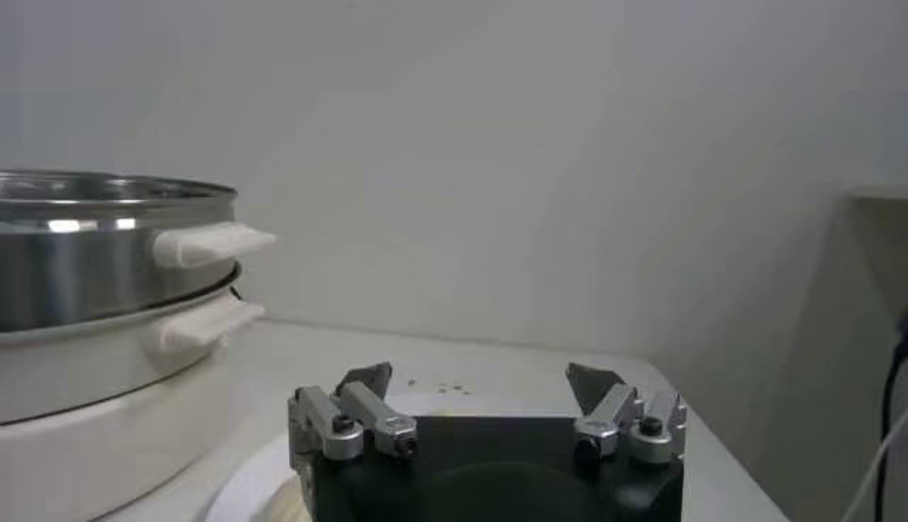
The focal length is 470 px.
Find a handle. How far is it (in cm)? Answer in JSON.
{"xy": [193, 247], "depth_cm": 31.3}
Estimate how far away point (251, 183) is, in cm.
69.1
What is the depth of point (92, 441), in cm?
30.6
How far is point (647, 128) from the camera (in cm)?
62.2
